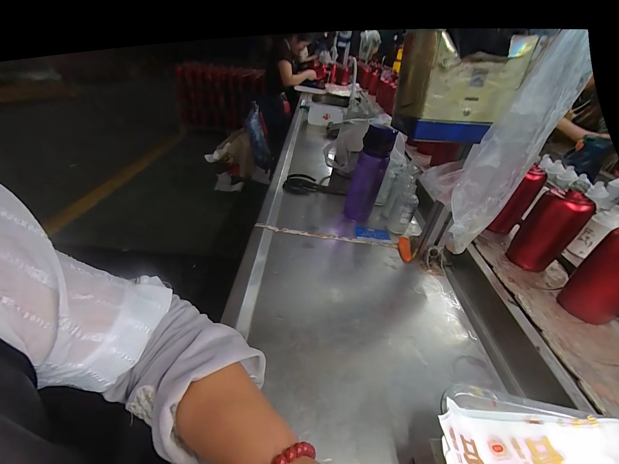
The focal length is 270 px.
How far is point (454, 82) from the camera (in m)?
0.362
